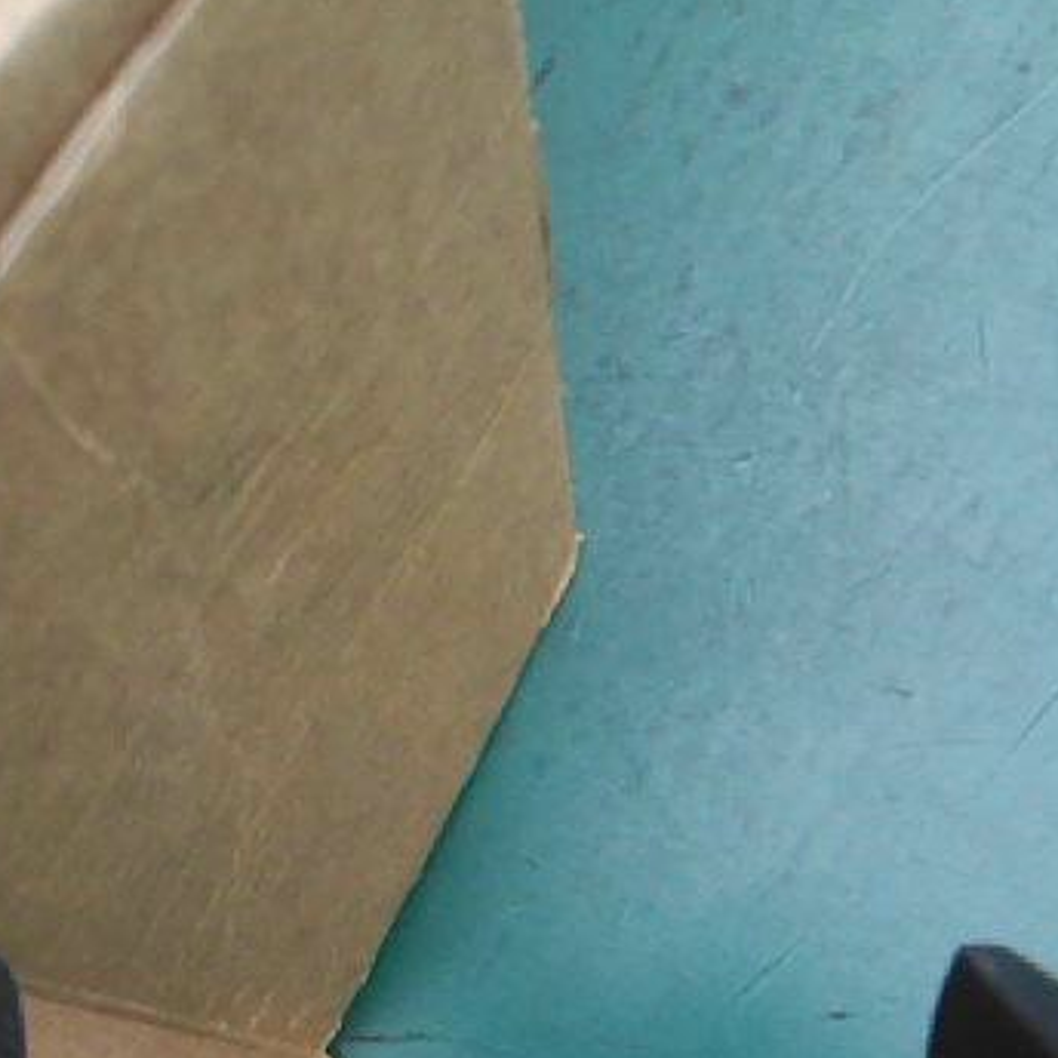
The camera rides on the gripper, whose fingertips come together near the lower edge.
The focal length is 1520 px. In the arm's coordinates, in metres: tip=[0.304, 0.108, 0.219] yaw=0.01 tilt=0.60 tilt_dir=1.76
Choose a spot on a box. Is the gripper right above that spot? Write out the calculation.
Box: at (26, 539)
Going straight down, the gripper lands at: (550, 1032)
Offset right in the picture ≈ -0.030 m
Offset up in the picture ≈ 0.035 m
Picture right, in the arm's axes = (cos(yaw), sin(yaw)) = (cos(0.01), sin(0.01)) = (1.000, 0.010)
Picture up, in the arm's axes = (-sin(yaw), cos(yaw)) = (-0.010, 1.000)
Move = offset right · picture right + offset up · picture up = -0.030 · (1.000, 0.010) + 0.035 · (-0.010, 1.000) = (-0.030, 0.035) m
Target = tip + move = (0.304, 0.108) + (-0.030, 0.035) = (0.274, 0.143) m
Distance to move = √((-0.030)² + 0.035²) = 0.046 m
Lined up (within 0.02 m)? 0.046 ≥ 0.02, so no
